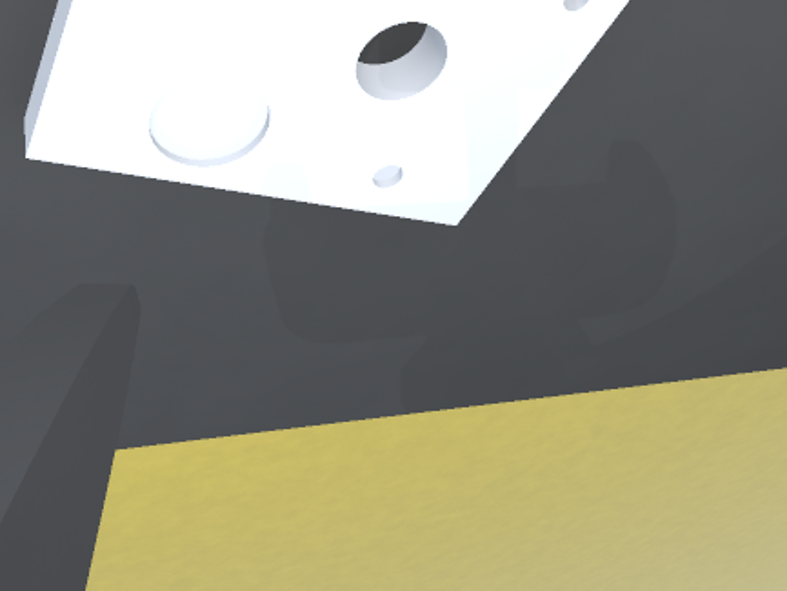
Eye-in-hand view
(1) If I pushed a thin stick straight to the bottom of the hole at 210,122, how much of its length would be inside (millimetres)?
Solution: 3 millimeters
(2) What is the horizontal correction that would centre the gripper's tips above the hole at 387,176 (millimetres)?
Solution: 107 millimeters
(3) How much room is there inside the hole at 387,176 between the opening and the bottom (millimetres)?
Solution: 3 millimeters
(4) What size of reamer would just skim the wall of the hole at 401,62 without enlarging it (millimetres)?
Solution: 28 millimeters
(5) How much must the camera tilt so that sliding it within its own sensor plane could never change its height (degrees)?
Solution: 56 degrees
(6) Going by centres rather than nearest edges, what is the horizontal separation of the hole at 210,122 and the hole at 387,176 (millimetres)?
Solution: 65 millimeters
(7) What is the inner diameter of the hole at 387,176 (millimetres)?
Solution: 10 millimeters
